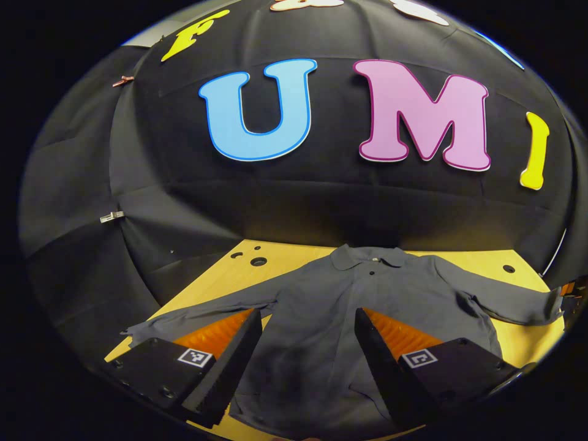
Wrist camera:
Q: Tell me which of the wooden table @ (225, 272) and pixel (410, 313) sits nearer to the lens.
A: pixel (410, 313)
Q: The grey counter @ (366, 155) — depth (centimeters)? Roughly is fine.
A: No grey counter in this image.
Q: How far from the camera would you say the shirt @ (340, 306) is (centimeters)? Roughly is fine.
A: 36
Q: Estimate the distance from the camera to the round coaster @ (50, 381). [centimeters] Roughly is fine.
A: No round coaster in this image.
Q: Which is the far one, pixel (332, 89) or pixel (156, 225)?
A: pixel (156, 225)
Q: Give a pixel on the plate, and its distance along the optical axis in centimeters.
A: Not in the image.
